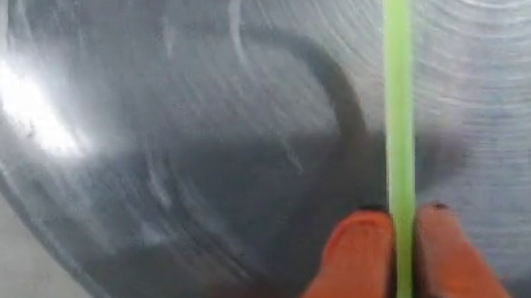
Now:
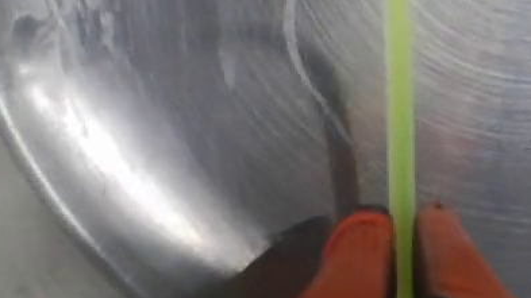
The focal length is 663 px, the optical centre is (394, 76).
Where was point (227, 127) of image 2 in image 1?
[161, 92]
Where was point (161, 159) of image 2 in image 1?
[93, 112]
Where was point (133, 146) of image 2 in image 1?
[67, 95]
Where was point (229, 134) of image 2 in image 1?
[162, 99]
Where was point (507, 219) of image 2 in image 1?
hidden
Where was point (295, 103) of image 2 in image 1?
[230, 80]
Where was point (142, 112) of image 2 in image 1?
[80, 64]
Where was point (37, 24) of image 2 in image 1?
out of view
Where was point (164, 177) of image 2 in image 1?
[93, 129]
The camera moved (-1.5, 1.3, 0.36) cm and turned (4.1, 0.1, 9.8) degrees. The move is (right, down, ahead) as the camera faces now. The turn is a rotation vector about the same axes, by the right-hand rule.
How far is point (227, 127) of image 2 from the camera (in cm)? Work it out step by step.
Match in image 1: (161, 92)
Lens distortion: small
With the camera's turn undone = (161, 92) rotated by (-4.1, -0.1, -9.8) degrees = (168, 179)
Disparity in x = 168 − 227 = -59 px
Pixels from centre = 168 − 394 = -226 px
Depth = (focal length × move right − pixels from centre × move ahead) ÷ disparity = (663 × (-1.5) − (-226) × 0.36) ÷ (-59) = (-994.5 − (-81.36)) ÷ (-59) = -913.14 ÷ (-59) = 15.5 cm
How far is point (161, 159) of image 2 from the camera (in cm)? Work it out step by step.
Match in image 1: (93, 112)
Lens distortion: small
With the camera's turn undone = (93, 112) rotated by (-4.1, -0.1, -9.8) degrees = (104, 211)
Disparity in x = 104 − 161 = -57 px
Pixels from centre = 104 − 394 = -290 px
Depth = (focal length × move right − pixels from centre × move ahead) ÷ disparity = (663 × (-1.5) − (-290) × 0.36) ÷ (-57) = (-994.5 − (-104.4)) ÷ (-57) = -890.1 ÷ (-57) = 15.6 cm
